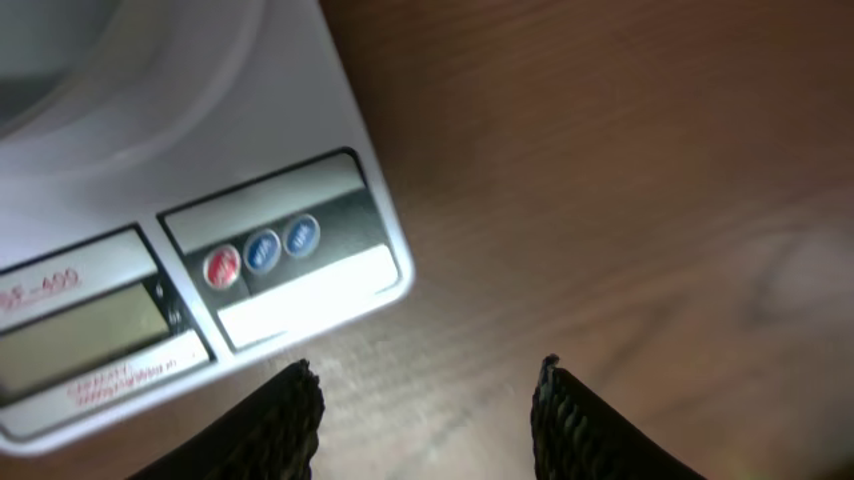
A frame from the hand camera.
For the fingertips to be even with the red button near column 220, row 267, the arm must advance 58 mm.
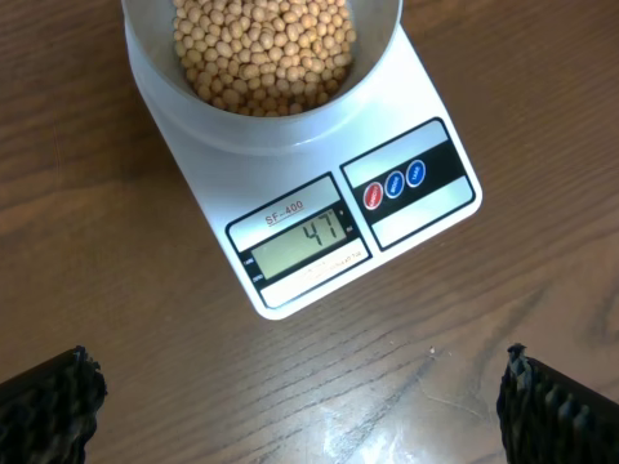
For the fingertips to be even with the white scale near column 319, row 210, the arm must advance 148 mm.
